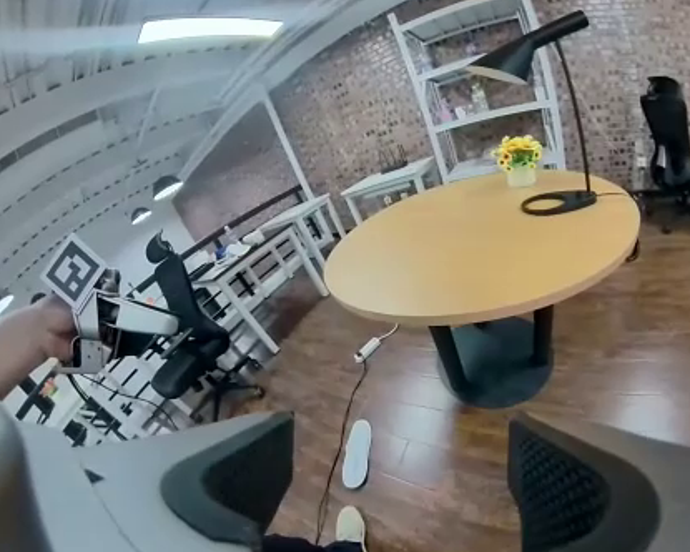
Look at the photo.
lens-to-spot at pixel (290, 351) distance: 2.08 meters.
deeper object, the spot at pixel (517, 193) vs the spot at pixel (571, 198): The spot at pixel (517, 193).
the spot at pixel (343, 75) camera range: 2.81 meters.
